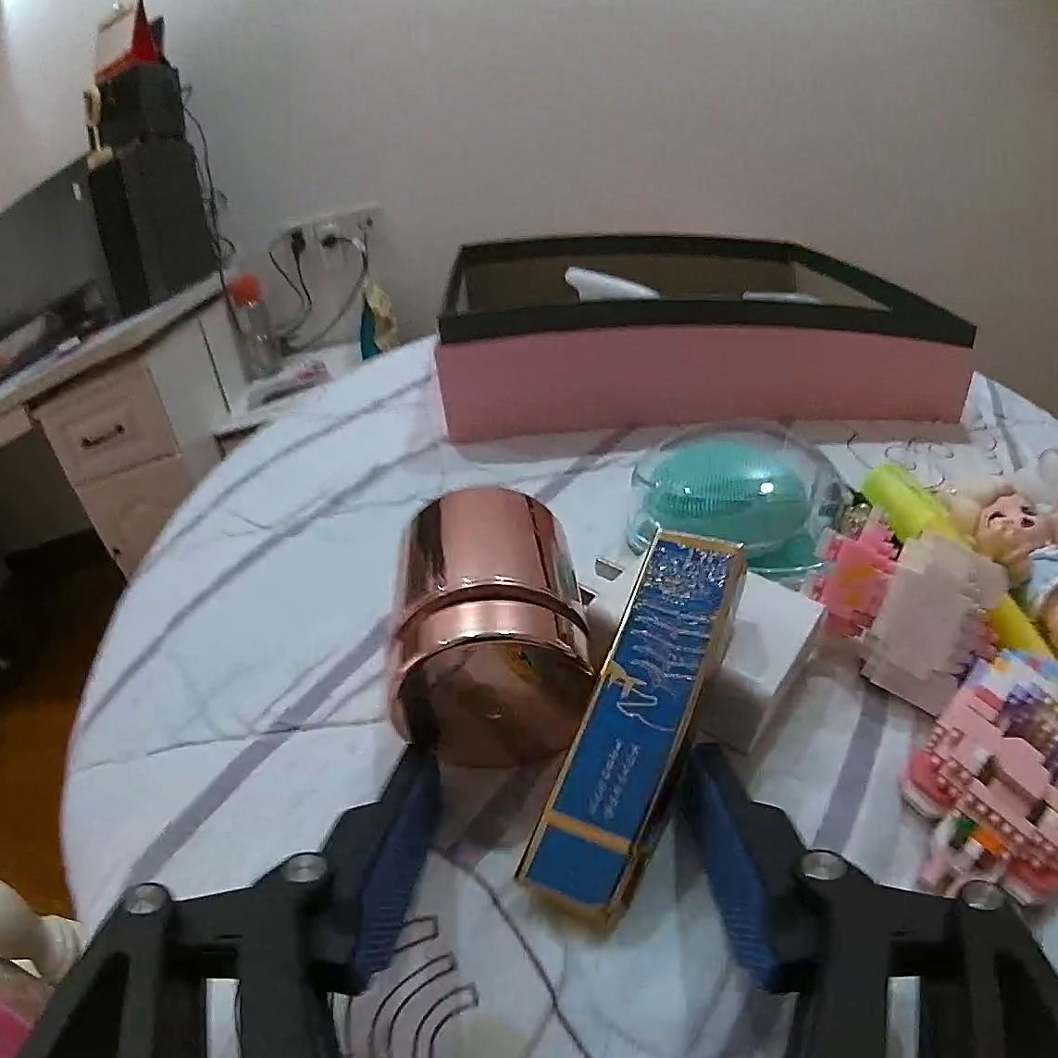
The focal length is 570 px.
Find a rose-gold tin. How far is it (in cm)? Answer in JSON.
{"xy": [483, 621], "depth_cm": 10.6}
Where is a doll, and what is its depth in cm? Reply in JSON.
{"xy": [1033, 556], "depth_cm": 12.8}
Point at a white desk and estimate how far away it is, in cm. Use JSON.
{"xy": [90, 408], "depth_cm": 72.1}
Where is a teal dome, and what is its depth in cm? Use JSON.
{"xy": [732, 491], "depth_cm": 16.0}
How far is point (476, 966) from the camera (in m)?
0.09
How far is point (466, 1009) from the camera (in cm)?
8.4
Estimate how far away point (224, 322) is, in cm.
98.5
